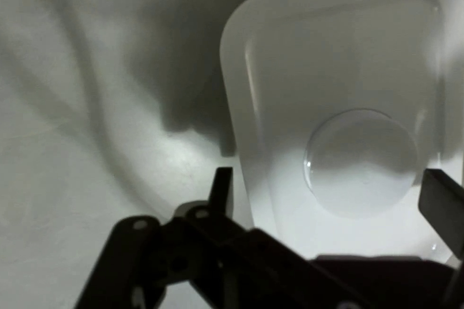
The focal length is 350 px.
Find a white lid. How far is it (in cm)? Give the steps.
Pixel: (350, 92)
Edges: (229, 109), (463, 115)
Apparent span = sqrt((463 - 229)^2 + (115 - 109)^2) = 234 px
True span: about 12.7 cm
Distance from the camera = focal length * true span / apparent span = 350 * 12.7 / 234 = 19.0 cm
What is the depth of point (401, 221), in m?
0.21
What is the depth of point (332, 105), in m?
0.18
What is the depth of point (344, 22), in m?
0.17
